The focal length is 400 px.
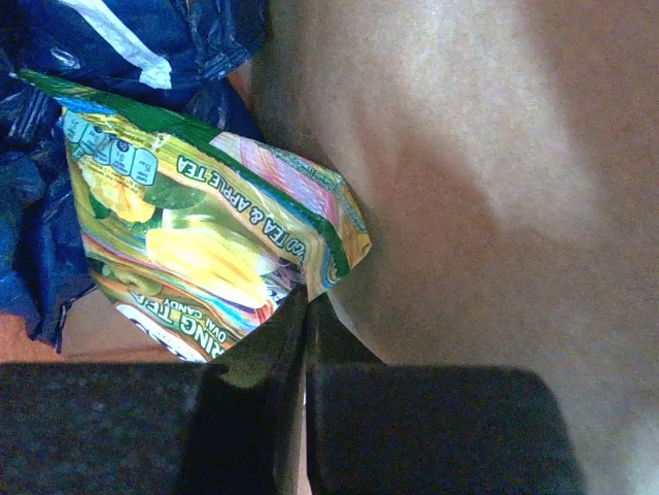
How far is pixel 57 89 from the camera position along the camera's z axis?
14.4 cm

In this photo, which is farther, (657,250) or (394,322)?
(394,322)

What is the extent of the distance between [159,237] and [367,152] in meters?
0.089

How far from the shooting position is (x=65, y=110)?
0.148 meters

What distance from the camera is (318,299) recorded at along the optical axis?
0.130 m

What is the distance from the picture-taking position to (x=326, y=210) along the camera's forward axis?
0.134 meters

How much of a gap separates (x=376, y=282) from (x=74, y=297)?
192 mm

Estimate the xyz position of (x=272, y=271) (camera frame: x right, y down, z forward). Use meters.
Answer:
(-0.020, 0.010, 0.147)

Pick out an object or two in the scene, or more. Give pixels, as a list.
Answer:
- brown inner wall (494, 155)

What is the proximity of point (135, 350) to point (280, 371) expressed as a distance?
237 mm

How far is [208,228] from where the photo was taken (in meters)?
0.149

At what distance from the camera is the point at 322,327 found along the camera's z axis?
0.337ft

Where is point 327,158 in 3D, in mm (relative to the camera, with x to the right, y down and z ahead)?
(0, -31, 143)

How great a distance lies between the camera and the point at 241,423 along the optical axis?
0.155 feet

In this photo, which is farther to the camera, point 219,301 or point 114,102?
point 219,301

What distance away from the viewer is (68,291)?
21.5 centimetres

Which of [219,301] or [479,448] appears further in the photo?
[219,301]

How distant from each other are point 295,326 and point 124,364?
72 mm
